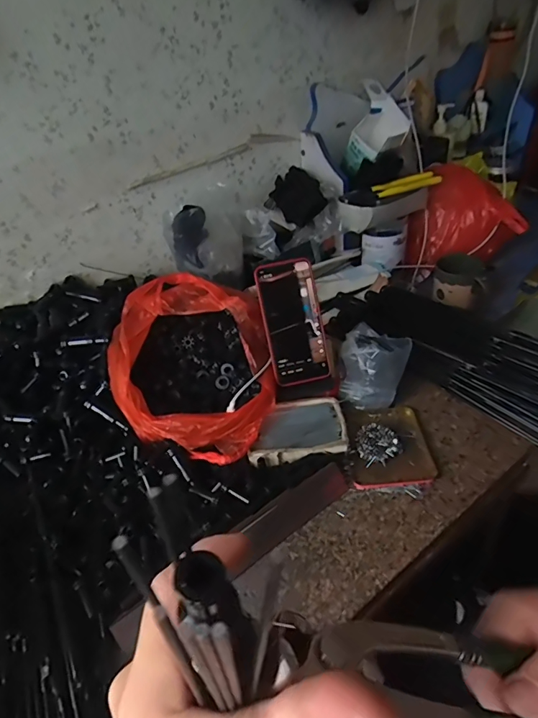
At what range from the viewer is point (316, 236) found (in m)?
0.88

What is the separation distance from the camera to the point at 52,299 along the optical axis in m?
0.72

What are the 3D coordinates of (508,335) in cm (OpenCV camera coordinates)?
(34.4, -3.4, 62.4)

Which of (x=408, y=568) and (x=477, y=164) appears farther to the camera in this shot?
(x=477, y=164)

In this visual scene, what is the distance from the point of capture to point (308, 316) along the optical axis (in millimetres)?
585

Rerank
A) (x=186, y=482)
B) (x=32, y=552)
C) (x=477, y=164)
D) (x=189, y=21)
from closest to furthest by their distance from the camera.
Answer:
(x=32, y=552) < (x=186, y=482) < (x=189, y=21) < (x=477, y=164)

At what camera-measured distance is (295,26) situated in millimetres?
786

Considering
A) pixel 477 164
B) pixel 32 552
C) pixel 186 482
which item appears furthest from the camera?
pixel 477 164

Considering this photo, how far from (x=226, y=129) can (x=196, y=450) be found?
59.5 centimetres

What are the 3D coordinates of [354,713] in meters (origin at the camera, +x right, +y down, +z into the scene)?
(0.025, 0.103, 0.127)

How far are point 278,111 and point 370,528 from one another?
77.9 centimetres

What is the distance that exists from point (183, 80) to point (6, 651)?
0.80 meters

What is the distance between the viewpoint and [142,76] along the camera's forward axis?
68.3 centimetres

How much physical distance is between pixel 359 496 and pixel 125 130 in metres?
0.66

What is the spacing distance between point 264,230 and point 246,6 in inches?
14.05

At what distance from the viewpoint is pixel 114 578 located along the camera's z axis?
44.7 cm

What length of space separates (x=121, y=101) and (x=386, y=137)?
52.6 cm

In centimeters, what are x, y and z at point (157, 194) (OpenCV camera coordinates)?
(-20.2, -29.7, 78.6)

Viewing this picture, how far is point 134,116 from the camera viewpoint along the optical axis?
706mm

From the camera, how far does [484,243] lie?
3.048 feet

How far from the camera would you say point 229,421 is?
54.0 cm

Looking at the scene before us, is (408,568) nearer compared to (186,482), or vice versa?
(408,568)

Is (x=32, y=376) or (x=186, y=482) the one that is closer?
(x=186, y=482)
